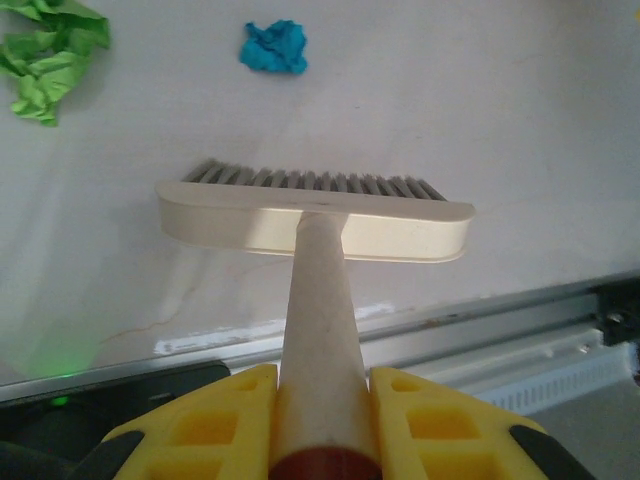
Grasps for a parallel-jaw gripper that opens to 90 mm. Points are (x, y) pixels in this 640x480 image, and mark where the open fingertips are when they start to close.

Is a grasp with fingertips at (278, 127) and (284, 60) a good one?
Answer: No

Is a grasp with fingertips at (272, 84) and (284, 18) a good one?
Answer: Yes

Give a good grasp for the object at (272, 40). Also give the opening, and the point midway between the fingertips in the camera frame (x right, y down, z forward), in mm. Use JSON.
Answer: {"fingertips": [[276, 94], [282, 7]], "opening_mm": 58, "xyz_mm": [-28, -127, 264]}

